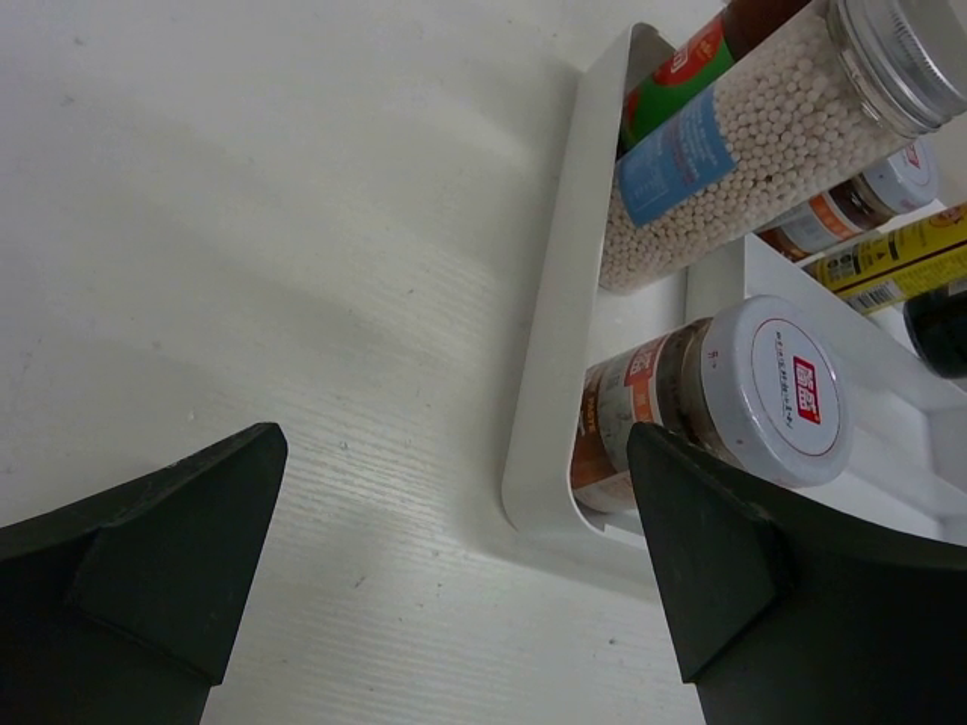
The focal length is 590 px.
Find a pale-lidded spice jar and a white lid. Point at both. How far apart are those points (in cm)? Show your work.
Pale-lidded spice jar: pixel (854, 79), depth ≈ 17.9 cm
White lid: pixel (771, 381), depth ≈ 17.6 cm
Difference across the image ≈ 9.7 cm
Depth difference = 17.9 − 17.6 = 0.3 cm
Straight-line distance = √(difference across the image² + depth difference²) = √(9.7² + 0.3²) = 9.7 cm
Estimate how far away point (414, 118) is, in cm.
26.3
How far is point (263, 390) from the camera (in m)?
0.196
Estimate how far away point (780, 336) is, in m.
0.185
